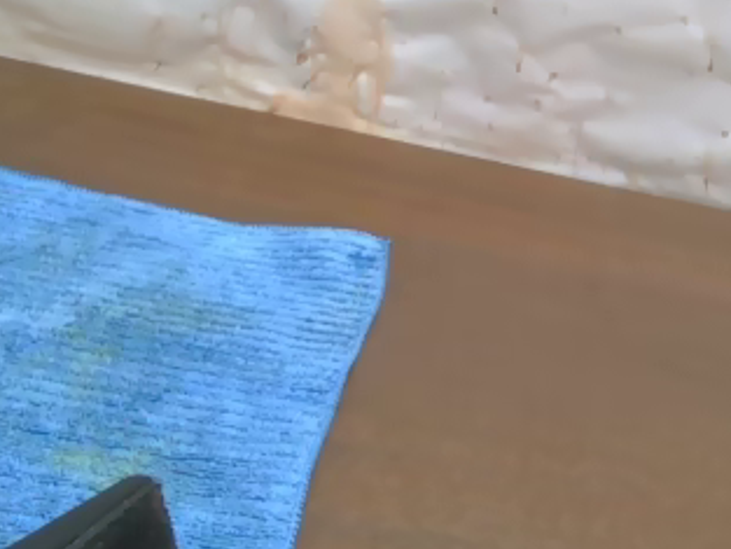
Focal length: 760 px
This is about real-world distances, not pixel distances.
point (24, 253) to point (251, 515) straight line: 207mm.
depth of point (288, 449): 325mm.
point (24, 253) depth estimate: 421mm.
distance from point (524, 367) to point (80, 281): 229mm.
